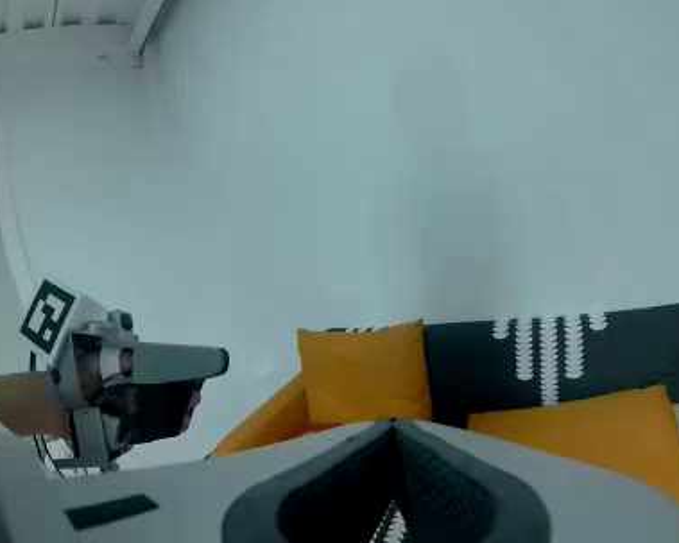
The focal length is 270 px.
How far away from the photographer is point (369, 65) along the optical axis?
69.9 cm

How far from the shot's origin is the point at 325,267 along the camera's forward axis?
100.8cm

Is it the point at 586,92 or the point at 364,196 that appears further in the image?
the point at 364,196

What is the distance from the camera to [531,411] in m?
0.53

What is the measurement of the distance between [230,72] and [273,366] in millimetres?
1360

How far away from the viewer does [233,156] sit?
1.17m

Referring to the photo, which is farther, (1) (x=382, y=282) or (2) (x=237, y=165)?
(2) (x=237, y=165)

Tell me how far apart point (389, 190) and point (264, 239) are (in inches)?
23.79

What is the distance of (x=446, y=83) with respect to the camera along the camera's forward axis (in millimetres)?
590

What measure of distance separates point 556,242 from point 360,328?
0.69m

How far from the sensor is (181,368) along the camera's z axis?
18.6cm

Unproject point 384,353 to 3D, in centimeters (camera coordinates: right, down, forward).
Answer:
(13.4, 25.5, 80.1)

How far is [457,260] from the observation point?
0.71 m

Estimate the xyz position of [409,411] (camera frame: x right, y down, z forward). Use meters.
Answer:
(0.203, 0.429, 0.745)

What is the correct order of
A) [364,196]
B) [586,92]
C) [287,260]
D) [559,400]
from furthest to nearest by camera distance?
[287,260] > [364,196] > [559,400] > [586,92]

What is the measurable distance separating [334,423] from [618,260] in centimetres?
101.7

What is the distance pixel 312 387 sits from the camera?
0.97m

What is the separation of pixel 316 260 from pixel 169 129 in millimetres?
1337

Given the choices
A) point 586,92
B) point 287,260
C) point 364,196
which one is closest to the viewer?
point 586,92

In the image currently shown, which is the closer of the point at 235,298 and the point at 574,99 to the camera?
the point at 574,99

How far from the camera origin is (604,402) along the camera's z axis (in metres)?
0.40

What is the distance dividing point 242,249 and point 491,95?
1.13 m

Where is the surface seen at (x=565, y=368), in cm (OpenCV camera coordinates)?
(58.2, 25.5, 52.9)
